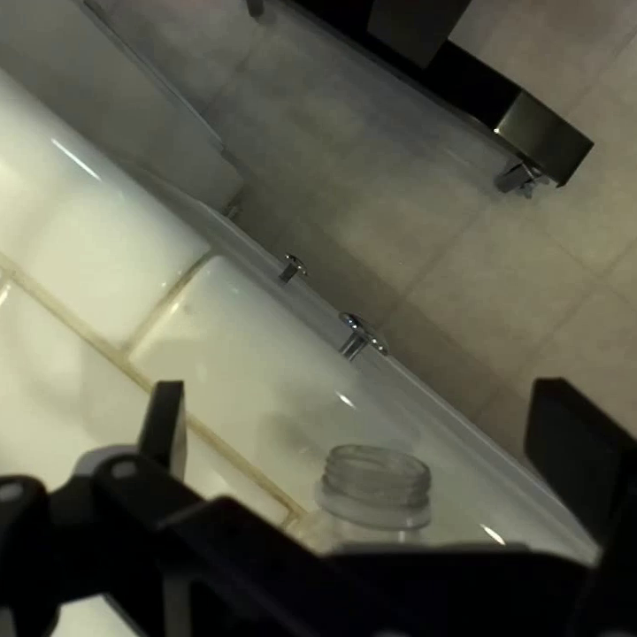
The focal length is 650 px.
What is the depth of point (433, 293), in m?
1.105
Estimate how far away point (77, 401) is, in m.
0.197
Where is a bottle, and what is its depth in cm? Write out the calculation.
Location: (371, 492)
Edge pixels: (315, 499), (428, 499)
Size in pixels = 428 - 315 = 113 px
Real size: about 2.7 cm
Depth = focal length * real size / size in pixels = 650 * 2.7 / 113 = 15.5 cm
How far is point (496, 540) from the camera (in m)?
0.189
